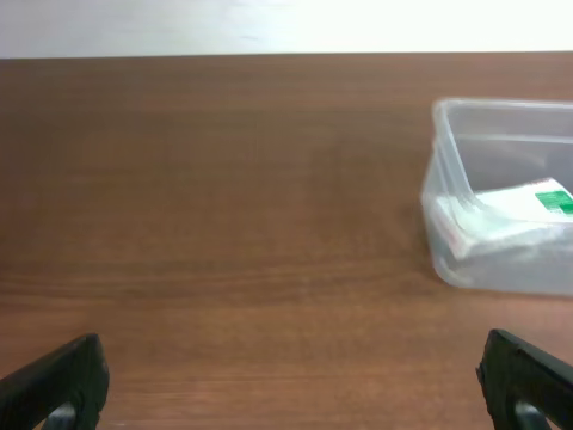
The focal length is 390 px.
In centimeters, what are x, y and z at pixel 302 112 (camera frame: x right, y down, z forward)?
(2.0, -12.7, 48.4)

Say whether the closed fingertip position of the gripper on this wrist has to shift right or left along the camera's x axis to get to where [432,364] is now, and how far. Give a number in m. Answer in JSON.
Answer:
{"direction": "right", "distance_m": 0.102}

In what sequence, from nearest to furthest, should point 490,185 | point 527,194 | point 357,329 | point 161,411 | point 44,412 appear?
1. point 44,412
2. point 161,411
3. point 357,329
4. point 527,194
5. point 490,185

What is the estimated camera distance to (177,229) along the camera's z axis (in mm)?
358

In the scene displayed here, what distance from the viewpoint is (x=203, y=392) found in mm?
261

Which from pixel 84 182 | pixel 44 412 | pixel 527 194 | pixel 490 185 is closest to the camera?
pixel 44 412

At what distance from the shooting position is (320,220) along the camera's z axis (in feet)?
1.194

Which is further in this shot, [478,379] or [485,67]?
[485,67]

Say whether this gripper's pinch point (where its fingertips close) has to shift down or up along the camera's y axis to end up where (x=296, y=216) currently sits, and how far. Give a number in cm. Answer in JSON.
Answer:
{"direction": "up", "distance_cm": 3.2}

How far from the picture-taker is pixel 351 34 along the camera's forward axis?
0.582m

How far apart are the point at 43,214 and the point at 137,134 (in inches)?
5.47

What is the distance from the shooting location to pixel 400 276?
32.1 centimetres

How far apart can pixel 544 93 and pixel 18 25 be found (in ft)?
2.466

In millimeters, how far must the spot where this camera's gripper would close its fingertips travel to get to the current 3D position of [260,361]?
194

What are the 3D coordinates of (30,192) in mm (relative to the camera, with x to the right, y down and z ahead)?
(-257, -22, 393)

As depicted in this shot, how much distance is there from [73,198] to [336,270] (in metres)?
0.266

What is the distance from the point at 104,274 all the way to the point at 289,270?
15.4 cm

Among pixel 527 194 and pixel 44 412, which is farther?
pixel 527 194

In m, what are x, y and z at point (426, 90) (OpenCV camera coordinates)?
(0.191, -0.169, 0.520)

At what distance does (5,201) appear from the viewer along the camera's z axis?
1.266 ft

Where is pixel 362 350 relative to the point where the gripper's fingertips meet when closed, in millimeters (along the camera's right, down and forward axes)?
(53, 64, 184)

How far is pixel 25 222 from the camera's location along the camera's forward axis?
1.200 feet

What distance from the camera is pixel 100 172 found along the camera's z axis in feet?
1.351

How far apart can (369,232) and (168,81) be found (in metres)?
0.362

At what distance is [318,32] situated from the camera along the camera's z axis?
580 millimetres

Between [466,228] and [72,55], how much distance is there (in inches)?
24.42

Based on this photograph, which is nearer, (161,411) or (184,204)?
(161,411)
